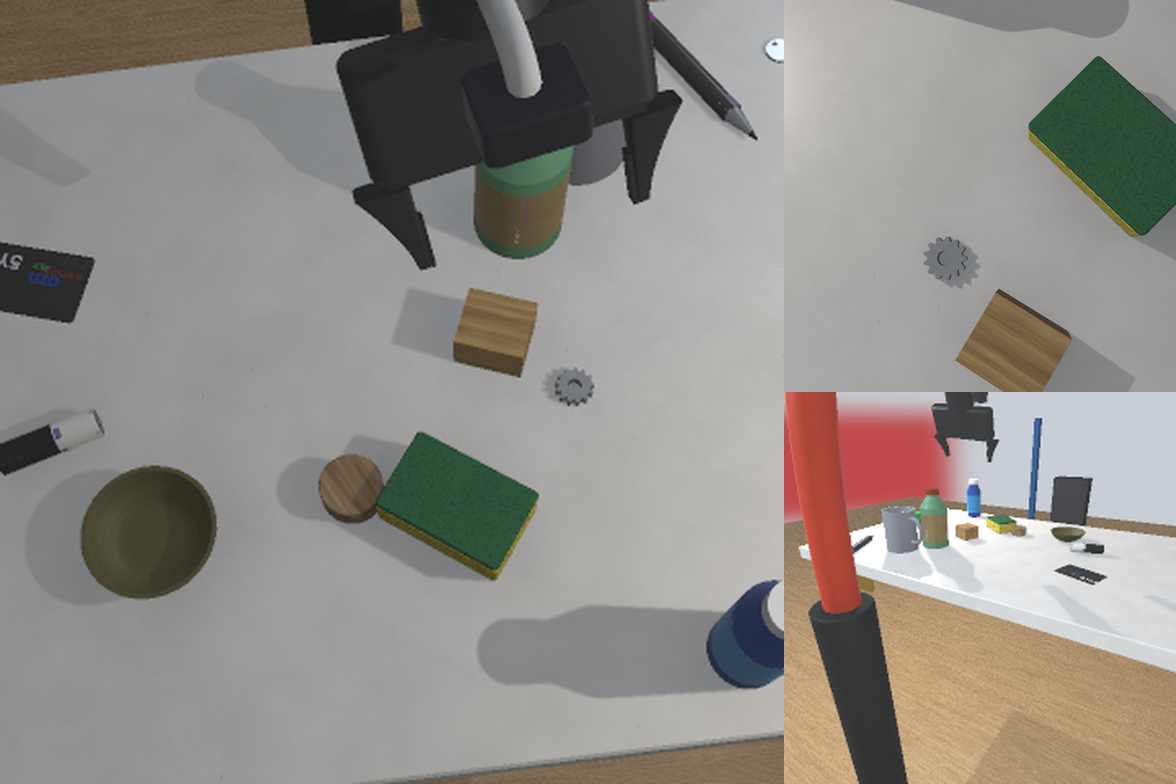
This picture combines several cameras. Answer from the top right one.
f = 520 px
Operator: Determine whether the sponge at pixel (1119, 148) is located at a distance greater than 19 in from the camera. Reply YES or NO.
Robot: NO
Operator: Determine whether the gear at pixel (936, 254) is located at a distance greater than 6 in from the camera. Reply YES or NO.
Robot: YES
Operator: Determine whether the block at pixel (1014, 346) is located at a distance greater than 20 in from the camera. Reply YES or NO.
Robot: NO
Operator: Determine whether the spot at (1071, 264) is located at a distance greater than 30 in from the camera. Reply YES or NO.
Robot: NO
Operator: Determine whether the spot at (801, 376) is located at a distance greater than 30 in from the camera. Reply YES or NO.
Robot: NO
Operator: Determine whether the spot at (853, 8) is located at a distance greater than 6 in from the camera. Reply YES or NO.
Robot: YES
